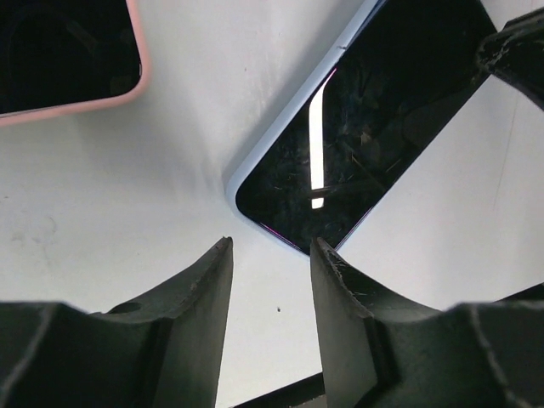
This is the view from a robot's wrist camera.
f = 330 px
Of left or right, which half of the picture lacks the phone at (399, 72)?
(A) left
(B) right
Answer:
(A)
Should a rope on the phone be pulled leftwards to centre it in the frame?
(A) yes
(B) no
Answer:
(A)
